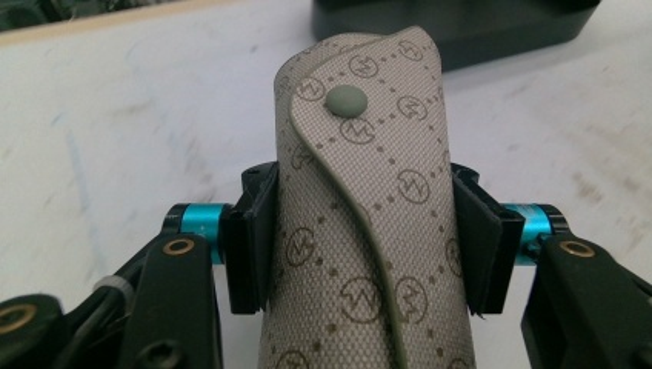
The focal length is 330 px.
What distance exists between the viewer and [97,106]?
22.9 cm

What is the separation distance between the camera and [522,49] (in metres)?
0.292

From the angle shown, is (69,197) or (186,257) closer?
(186,257)

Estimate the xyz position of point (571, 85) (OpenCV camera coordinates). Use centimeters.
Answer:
(20.2, -8.2, 27.3)

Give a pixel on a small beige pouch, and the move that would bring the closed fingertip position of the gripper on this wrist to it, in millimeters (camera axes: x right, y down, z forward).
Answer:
(369, 223), offset (1, 2, -34)

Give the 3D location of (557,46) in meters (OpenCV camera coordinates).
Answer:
(0.219, -0.130, 0.313)

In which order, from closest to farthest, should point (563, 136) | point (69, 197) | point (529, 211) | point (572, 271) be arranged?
point (572, 271) → point (529, 211) → point (69, 197) → point (563, 136)

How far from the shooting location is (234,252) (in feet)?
0.259

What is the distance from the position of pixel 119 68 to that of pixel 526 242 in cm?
29.5

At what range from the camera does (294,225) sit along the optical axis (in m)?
0.087

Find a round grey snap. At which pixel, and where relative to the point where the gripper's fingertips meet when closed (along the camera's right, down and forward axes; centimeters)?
(346, 100), offset (-0.4, -3.1, -2.2)

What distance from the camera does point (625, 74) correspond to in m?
0.287

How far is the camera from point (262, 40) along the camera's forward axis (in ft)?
0.965

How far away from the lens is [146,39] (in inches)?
11.33

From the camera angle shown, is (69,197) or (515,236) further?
(69,197)

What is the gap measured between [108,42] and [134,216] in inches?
7.61

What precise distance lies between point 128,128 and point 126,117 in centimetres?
1.1

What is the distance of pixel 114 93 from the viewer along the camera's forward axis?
239 millimetres

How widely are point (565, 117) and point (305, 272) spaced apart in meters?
0.255
